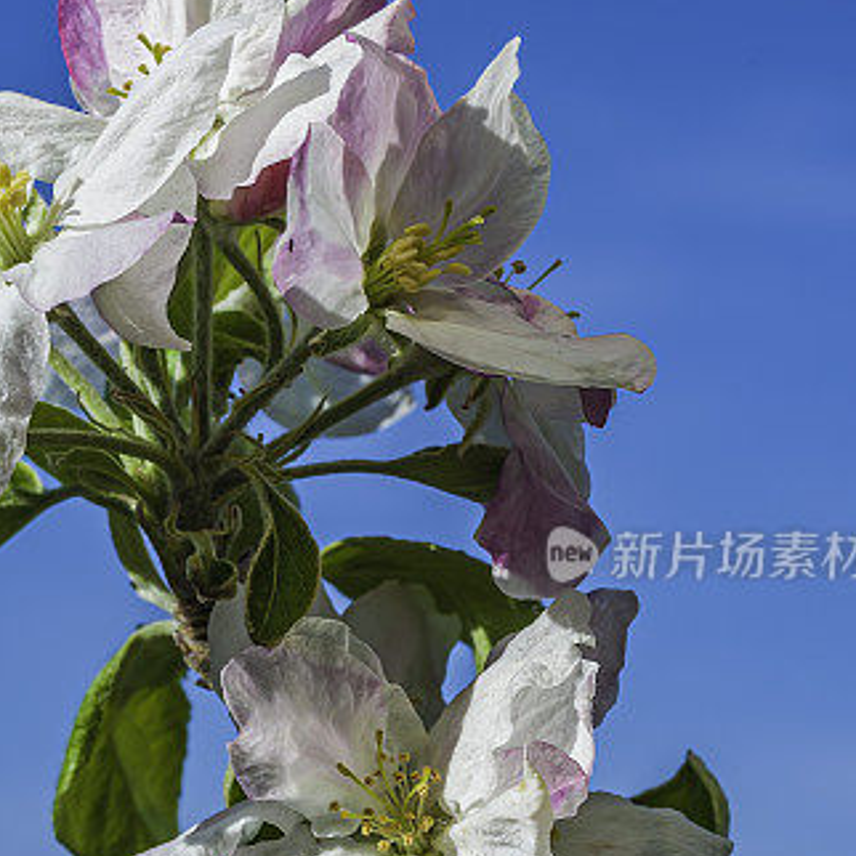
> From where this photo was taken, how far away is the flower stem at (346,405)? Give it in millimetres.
272 millimetres
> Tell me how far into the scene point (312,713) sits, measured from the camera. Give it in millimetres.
259 millimetres
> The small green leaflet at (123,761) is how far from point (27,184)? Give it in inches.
2.8 inches
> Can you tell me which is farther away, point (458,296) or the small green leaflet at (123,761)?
The small green leaflet at (123,761)
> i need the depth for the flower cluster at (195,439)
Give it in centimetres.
27.1 centimetres
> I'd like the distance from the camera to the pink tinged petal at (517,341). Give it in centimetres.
25.7 centimetres
